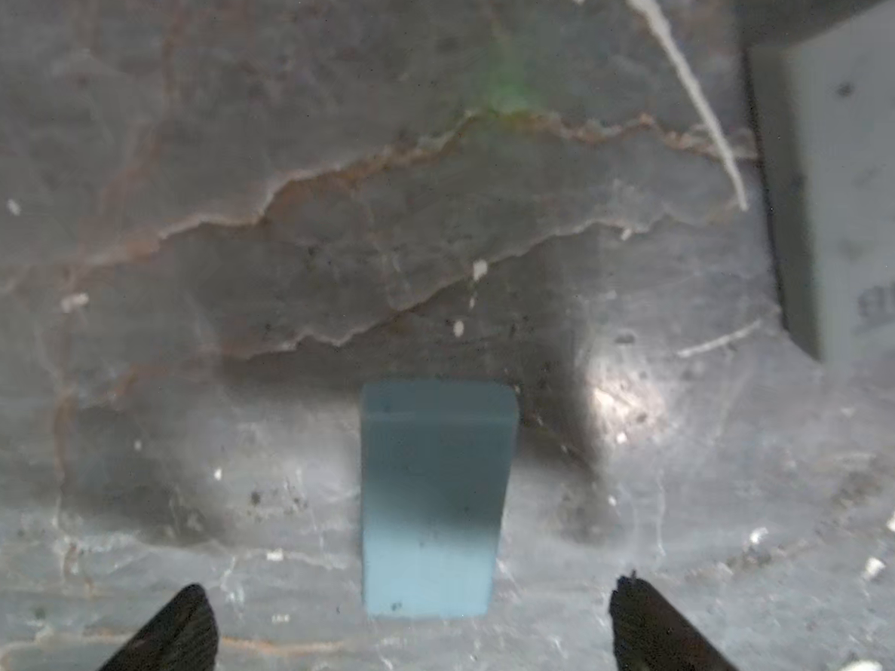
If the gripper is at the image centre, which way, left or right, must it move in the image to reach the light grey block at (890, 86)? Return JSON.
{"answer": "right"}
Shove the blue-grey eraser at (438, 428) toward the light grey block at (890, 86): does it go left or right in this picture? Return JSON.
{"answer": "right"}
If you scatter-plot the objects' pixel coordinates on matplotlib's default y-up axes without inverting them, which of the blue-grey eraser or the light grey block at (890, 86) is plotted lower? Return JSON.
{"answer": "the light grey block"}
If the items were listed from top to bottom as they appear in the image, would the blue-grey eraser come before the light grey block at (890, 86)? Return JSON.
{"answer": "no"}
